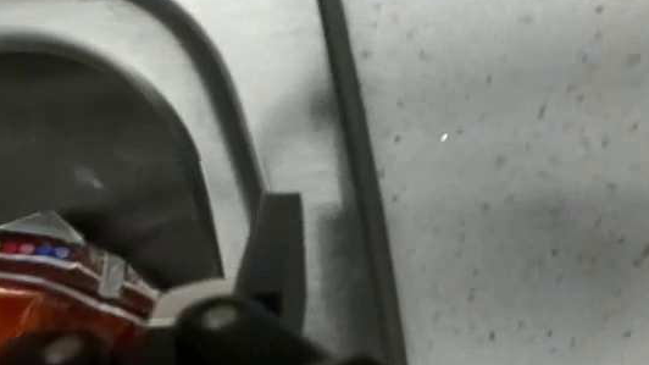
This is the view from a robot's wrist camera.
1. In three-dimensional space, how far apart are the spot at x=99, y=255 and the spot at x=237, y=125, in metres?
Roughly 0.165 metres.
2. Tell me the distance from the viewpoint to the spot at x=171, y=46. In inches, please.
Approximately 9.7 inches.
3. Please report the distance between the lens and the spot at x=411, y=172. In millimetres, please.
About 253 millimetres from the camera.
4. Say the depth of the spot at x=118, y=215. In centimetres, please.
Somewhere near 40.4 centimetres.
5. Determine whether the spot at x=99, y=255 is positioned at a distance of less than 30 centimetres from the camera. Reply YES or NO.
NO
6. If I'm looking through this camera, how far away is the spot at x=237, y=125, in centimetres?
About 25.2 centimetres from the camera.
